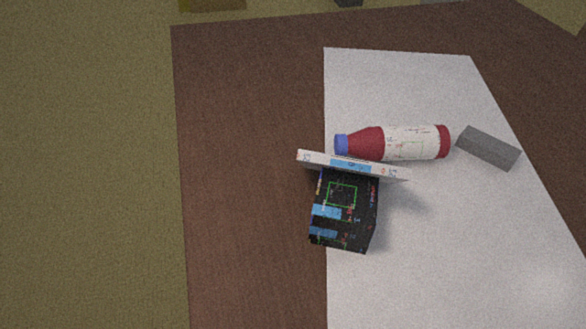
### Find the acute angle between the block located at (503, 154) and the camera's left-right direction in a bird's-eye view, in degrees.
42

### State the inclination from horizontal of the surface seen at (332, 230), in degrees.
90

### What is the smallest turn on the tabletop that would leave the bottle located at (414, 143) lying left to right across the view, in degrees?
5

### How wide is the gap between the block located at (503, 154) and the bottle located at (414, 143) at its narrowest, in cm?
3.4

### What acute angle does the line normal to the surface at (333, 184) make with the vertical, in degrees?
0

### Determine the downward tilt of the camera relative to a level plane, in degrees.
47

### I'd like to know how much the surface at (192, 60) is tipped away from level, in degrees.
0

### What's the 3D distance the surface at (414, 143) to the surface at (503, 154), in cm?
12.9

